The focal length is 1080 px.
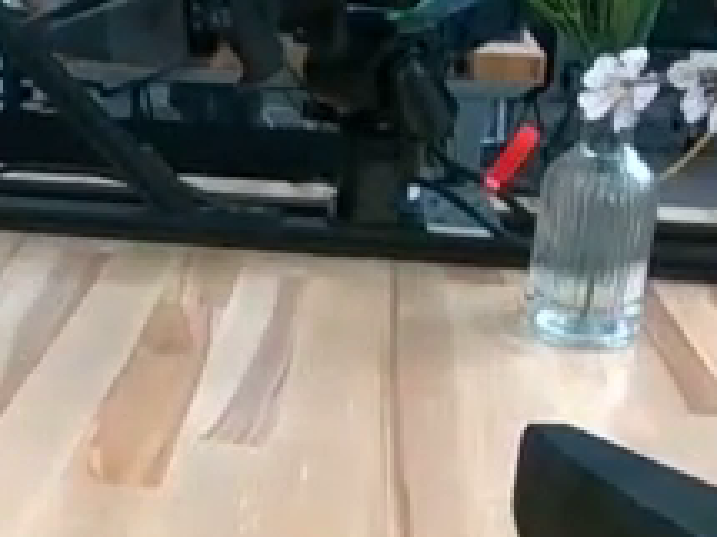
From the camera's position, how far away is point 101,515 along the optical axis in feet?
1.388

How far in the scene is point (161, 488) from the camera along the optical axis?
447mm

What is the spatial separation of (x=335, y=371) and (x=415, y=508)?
5.24 inches

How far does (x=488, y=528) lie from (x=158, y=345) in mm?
223

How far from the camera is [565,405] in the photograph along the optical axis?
559 mm

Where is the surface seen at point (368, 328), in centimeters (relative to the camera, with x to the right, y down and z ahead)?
(0.3, 3.5, 63.4)

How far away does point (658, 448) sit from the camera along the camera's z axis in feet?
1.710

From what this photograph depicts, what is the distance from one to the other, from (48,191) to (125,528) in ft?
1.414

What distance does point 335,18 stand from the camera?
0.688m

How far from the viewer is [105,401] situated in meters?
0.518

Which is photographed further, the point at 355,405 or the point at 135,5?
the point at 135,5

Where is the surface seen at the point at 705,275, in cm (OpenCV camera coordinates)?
(21.6, 0.5, 75.9)

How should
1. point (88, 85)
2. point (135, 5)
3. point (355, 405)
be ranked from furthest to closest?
point (88, 85)
point (135, 5)
point (355, 405)

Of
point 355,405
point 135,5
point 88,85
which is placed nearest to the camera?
point 355,405

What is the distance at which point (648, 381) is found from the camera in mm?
592

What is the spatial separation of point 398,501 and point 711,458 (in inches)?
5.91

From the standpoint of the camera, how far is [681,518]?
0.292ft

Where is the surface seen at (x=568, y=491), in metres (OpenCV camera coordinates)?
(0.018, 0.020, 0.102)

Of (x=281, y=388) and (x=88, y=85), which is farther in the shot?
(x=88, y=85)

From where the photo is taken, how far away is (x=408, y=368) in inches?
22.93

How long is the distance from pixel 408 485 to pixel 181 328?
0.194m

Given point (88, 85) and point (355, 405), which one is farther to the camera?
point (88, 85)

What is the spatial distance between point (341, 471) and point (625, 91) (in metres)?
0.193
